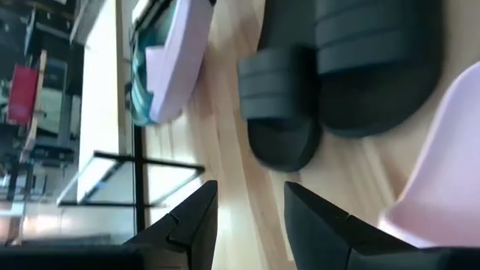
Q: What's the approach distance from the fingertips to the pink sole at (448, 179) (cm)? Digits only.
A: 8.3
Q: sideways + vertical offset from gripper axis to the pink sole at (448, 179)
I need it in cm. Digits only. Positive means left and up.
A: (-15.6, -3.5)
